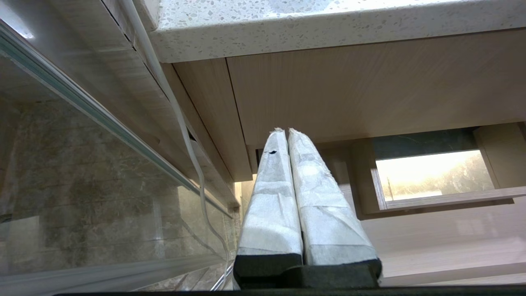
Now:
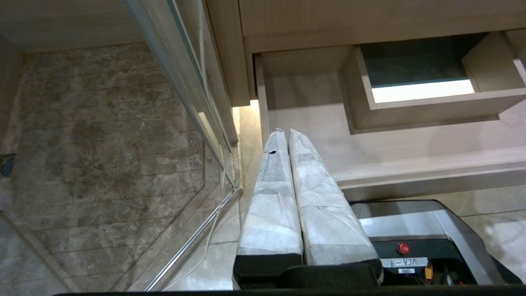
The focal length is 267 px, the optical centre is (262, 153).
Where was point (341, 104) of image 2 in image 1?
[348, 185]
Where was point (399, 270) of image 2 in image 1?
out of view
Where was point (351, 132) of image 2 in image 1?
[359, 217]
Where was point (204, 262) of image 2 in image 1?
out of view
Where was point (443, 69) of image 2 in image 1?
[453, 140]
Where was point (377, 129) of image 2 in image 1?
[385, 215]
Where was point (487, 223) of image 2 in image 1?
out of view
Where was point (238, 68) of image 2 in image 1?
[242, 161]
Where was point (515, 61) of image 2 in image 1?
out of view
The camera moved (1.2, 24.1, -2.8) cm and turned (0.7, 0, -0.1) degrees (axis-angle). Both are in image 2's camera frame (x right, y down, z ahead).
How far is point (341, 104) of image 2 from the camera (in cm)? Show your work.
In image 1: (348, 185)
Lens distortion: small
Corrected for the turn = (348, 185) rotated by (-0.7, 0, 0.1) degrees = (348, 188)
Parallax in y = 188 - 104 = 84 px
Pixels from centre = 188 - 153 = 35 px
Depth = (focal length * move down - pixels from centre * move ahead) / parallax = (267 * 24.1 - 35 * (-2.8)) / 84 = (6434.7 - (-98)) / 84 = 6532.7 / 84 = 77.8 cm
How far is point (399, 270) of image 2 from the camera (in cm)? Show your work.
In image 1: out of view, so can't triangulate
Estimated depth: about 64.4 cm
